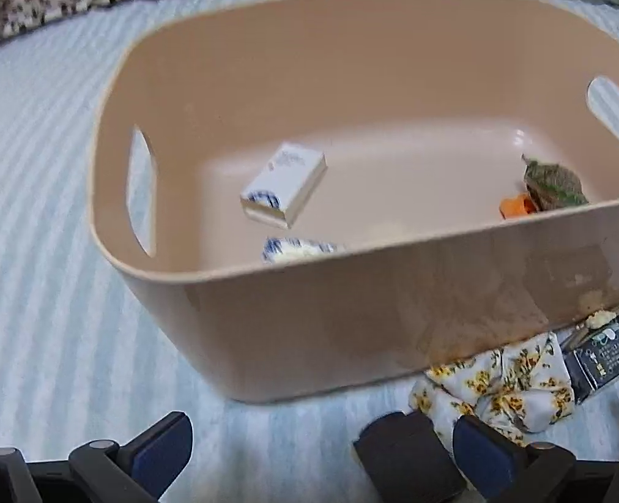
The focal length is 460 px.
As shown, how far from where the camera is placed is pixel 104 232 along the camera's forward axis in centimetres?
13.2

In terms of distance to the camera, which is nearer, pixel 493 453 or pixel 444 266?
pixel 493 453

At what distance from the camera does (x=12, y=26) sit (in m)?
0.53

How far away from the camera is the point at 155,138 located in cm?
23.9

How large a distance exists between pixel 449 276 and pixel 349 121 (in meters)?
0.20

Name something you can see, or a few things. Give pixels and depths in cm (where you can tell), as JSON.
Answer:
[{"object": "blue-patterned packet", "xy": [298, 251]}, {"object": "white box", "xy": [284, 183], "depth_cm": 28.2}, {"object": "black block", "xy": [409, 476], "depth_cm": 15.7}]

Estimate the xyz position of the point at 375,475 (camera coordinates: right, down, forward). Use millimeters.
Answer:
(25, 85, 159)

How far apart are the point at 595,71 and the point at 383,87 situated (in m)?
0.15

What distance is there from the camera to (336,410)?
20.2 centimetres

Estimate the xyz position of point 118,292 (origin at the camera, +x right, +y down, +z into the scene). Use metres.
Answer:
(-0.111, 0.021, 0.249)

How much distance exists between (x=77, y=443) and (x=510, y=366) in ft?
0.70

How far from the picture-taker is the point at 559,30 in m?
0.26

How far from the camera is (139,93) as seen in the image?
21.9cm

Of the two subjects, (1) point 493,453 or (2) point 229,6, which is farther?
(2) point 229,6

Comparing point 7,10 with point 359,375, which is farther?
point 7,10

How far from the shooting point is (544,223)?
12.2 centimetres

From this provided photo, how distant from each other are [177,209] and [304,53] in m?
0.12

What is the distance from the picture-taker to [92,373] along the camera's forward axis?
0.715 ft
